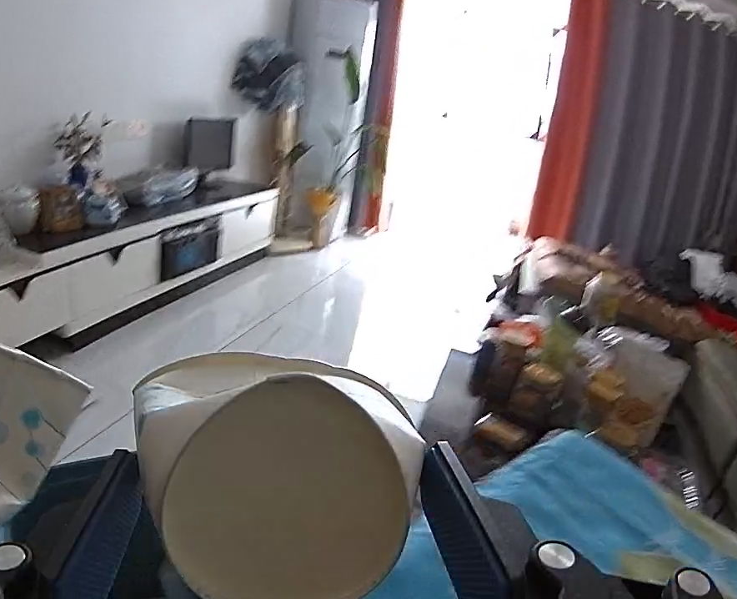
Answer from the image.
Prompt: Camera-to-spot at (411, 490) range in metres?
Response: 0.10m.

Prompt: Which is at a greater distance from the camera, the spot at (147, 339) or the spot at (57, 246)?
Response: The spot at (147, 339).

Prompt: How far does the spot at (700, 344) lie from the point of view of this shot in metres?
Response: 1.95m.

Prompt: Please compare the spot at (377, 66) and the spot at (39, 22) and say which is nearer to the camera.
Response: The spot at (39, 22).

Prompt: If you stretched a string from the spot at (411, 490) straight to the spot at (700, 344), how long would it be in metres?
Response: 2.38m.

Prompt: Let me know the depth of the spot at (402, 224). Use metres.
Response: 4.19m.

